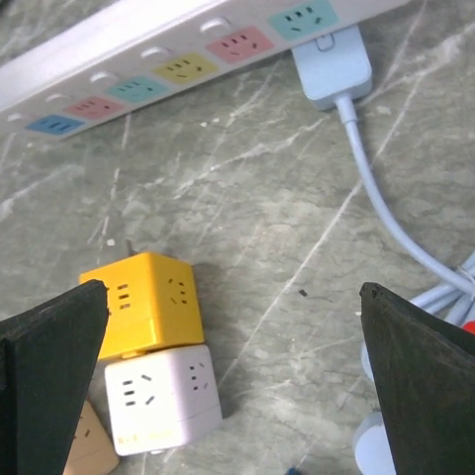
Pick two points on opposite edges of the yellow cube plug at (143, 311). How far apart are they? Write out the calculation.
True span ≈ 6.0 cm
Edges: (132, 256), (151, 350)
Apparent span = √((151 - 132)² + (350 - 256)²) = 96 px
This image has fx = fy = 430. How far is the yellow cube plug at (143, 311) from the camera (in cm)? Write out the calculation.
Distance from the camera = focal length × true span / apparent span = 430 × 6.0 / 96 = 26.9 cm
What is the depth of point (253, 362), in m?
0.306
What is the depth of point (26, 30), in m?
0.399
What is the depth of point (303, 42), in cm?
27.4
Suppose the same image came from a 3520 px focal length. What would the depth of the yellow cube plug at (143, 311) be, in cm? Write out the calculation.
Distance from the camera = focal length × true span / apparent span = 3520 × 6.0 / 96 = 220.0 cm
